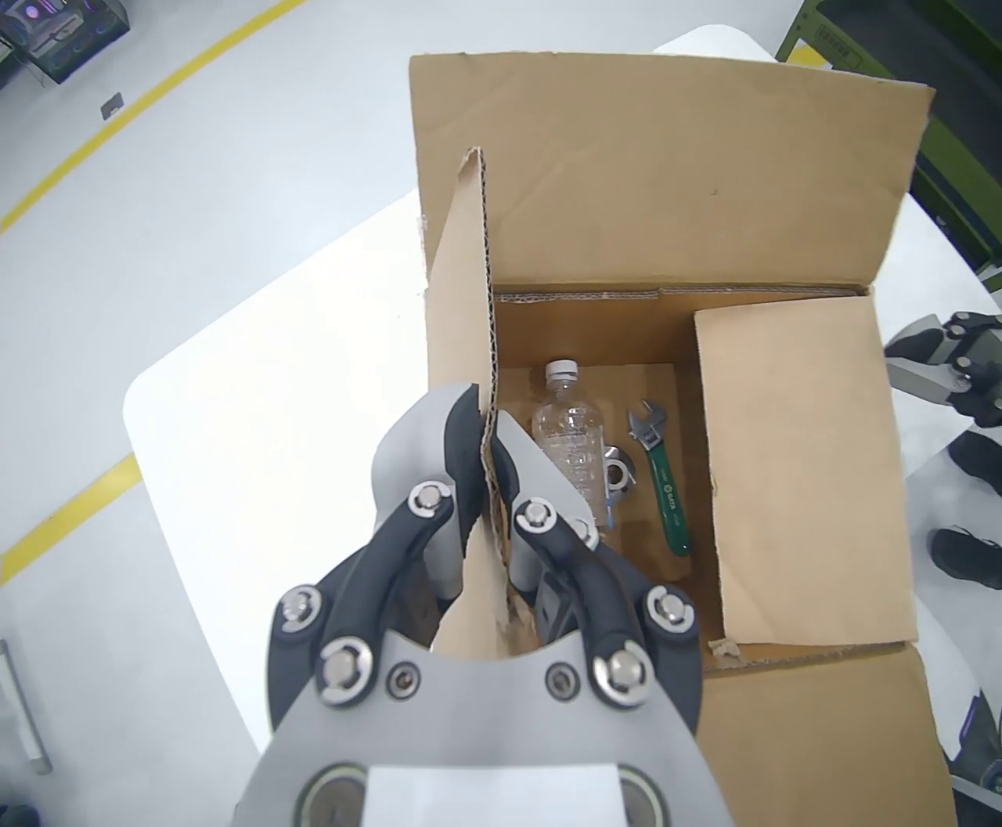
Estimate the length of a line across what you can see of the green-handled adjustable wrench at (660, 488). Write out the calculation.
Real size ~ 14.3 cm
Edge pixels: (644, 400), (672, 551)
Size in the image = sqrt((672 - 644)**2 + (551 - 400)**2) = 154 px
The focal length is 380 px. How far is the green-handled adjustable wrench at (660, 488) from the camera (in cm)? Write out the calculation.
Distance from the camera = focal length * real size / size in the image = 380 * 14.3 / 154 = 35.3 cm
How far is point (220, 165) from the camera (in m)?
1.304
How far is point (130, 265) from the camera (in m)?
1.284
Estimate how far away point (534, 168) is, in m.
0.191
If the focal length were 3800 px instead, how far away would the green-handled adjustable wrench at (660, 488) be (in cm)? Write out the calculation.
Distance from the camera = focal length * real size / size in the image = 3800 * 14.3 / 154 = 352.9 cm
